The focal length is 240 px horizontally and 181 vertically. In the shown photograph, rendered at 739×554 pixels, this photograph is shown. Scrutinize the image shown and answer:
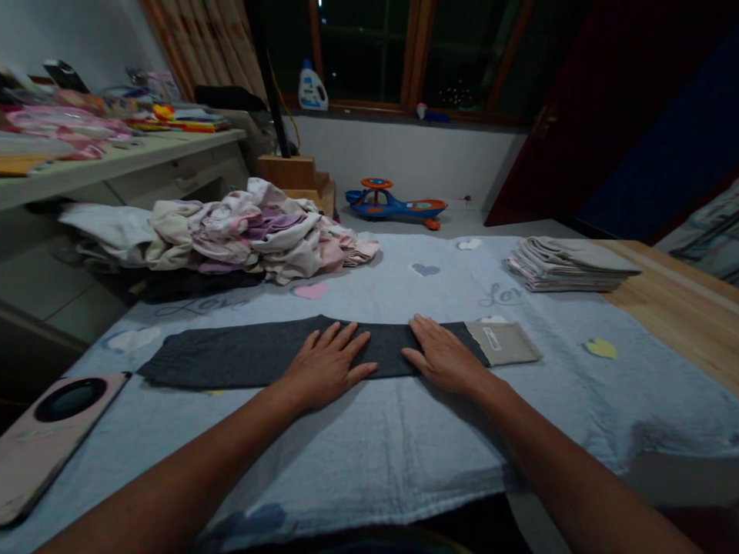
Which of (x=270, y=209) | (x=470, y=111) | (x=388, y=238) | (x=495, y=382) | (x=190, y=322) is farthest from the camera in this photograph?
(x=470, y=111)

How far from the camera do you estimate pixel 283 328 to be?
0.427m

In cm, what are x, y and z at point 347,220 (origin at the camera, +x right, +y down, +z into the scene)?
(-19.9, -68.8, 220.3)

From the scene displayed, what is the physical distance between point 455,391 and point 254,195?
1.803ft

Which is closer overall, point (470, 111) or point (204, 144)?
point (204, 144)

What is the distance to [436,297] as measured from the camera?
51.0cm

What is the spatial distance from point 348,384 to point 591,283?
0.547 meters

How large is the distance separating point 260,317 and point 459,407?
0.366 m

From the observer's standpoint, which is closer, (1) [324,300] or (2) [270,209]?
(1) [324,300]

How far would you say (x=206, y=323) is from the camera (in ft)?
1.458

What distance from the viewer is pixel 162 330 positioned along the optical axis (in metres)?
0.433

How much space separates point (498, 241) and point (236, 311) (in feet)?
2.341

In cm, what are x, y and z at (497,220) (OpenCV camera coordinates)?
(104.1, -61.3, 184.2)

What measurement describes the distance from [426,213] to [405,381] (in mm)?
1803

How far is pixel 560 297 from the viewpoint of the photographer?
474 mm

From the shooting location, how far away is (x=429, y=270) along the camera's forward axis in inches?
23.46

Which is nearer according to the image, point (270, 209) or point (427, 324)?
point (427, 324)

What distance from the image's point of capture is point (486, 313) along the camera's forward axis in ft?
1.536

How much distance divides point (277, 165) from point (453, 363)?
0.998 m

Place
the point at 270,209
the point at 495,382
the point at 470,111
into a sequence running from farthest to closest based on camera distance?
the point at 470,111 → the point at 270,209 → the point at 495,382

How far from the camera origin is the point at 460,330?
41.4 cm

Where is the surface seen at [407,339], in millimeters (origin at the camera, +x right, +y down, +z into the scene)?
(64, 139, 400)

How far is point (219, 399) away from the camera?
332mm
